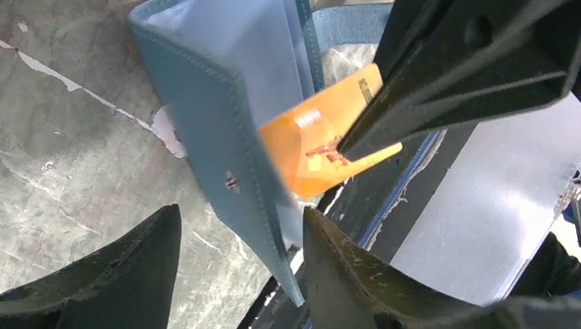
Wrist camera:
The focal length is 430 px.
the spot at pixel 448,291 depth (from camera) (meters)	0.508
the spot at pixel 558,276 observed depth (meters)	1.018
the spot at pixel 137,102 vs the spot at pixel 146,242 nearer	spot at pixel 146,242
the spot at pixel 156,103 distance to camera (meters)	0.177
